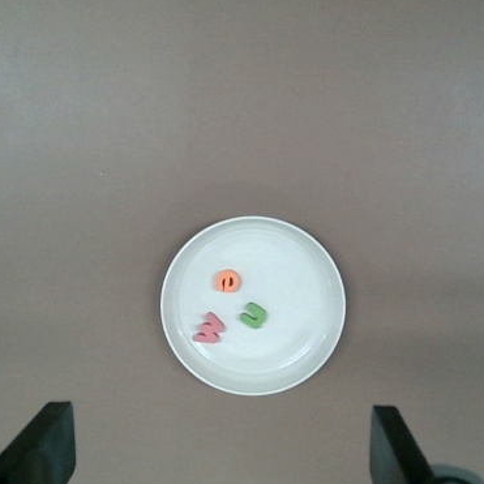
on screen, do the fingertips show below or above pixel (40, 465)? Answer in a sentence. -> The fingertips appear above pixel (40, 465) in the picture.
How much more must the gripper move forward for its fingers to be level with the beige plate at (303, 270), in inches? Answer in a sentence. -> In the pointing direction, the distance still to close between the jaws and the beige plate at (303, 270) is 15.3 in.
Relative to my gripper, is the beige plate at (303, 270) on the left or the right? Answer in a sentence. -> The side of the gripper that the beige plate at (303, 270) is on is the right.
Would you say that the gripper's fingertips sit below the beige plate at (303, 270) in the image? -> Yes.
